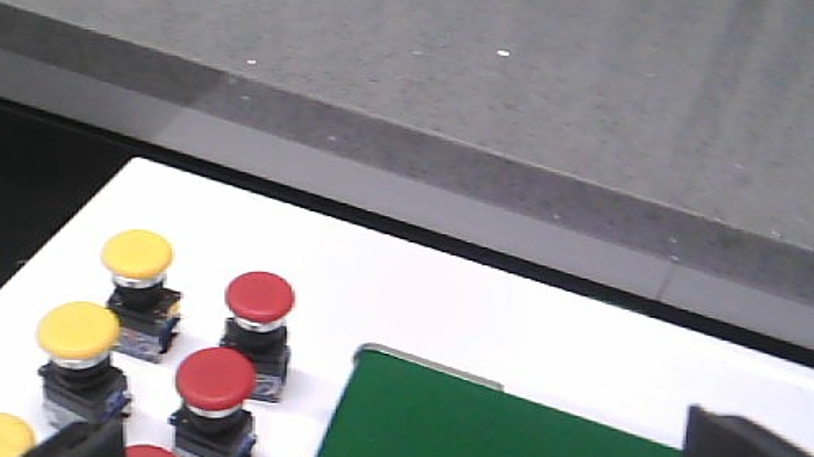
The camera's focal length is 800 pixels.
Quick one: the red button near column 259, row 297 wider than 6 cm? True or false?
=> false
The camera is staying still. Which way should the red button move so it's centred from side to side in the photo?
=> right
